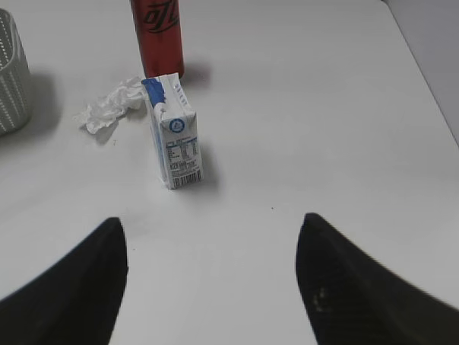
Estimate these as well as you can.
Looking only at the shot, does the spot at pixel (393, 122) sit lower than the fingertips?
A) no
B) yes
A)
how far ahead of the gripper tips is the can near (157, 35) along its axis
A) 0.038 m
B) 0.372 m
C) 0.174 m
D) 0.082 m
B)
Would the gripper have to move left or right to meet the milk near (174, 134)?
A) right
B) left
B)
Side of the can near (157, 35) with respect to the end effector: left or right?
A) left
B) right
A)
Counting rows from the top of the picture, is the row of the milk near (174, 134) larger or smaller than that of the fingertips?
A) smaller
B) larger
A)
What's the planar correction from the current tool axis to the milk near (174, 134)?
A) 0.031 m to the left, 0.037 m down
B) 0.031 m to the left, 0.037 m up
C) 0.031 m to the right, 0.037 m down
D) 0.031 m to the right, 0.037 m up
A)
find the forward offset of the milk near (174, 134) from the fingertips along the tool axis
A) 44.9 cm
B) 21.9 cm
B)
